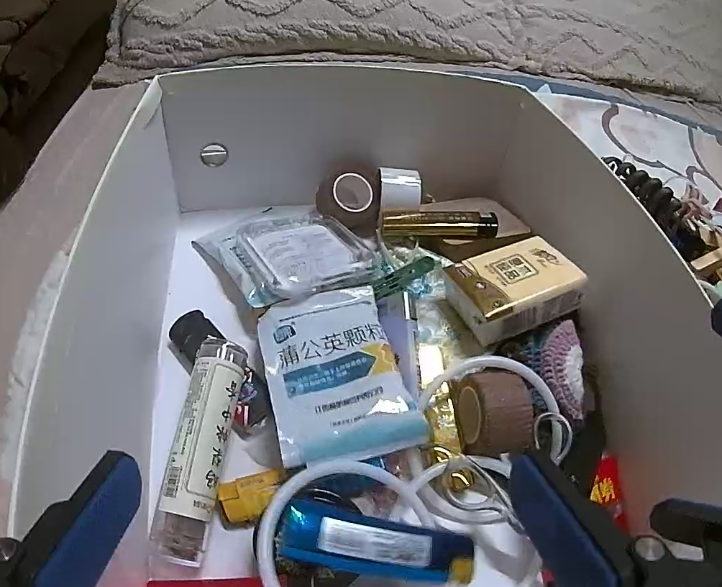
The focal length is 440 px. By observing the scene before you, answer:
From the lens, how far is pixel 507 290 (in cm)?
22.9

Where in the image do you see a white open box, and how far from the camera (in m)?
(341, 138), 0.296 m

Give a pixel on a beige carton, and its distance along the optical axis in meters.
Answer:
[520, 284], 0.231 meters

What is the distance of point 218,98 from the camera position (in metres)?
0.256

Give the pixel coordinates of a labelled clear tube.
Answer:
(200, 447)

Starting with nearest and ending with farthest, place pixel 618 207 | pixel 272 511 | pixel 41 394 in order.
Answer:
pixel 41 394 < pixel 272 511 < pixel 618 207

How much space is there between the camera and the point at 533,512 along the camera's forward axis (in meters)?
0.090

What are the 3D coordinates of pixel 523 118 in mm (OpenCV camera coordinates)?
(121, -129, 292)

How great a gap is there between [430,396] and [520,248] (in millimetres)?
115

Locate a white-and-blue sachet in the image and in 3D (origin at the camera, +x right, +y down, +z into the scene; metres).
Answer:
(333, 375), at (-0.013, 0.038, 0.202)

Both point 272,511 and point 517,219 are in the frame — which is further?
point 517,219

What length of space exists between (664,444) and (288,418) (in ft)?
0.620

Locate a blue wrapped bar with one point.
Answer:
(376,543)

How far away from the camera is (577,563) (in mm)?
69

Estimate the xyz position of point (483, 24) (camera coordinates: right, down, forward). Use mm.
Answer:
(205, -434, 599)

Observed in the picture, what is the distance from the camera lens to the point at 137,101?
1.509ft

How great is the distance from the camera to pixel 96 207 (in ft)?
0.473

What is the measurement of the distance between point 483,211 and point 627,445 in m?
0.191

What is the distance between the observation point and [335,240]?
28.1 centimetres

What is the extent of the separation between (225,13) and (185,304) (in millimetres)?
477

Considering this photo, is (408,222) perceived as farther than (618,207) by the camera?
Yes

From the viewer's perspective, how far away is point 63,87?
405 mm
